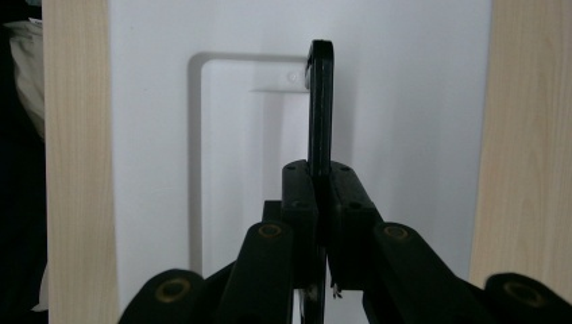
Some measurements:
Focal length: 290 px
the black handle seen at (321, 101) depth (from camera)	0.09 m.
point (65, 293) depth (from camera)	0.29 m.
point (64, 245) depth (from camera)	0.28 m.
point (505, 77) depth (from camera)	0.30 m.
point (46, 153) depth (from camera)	0.28 m.
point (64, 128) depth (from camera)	0.27 m.
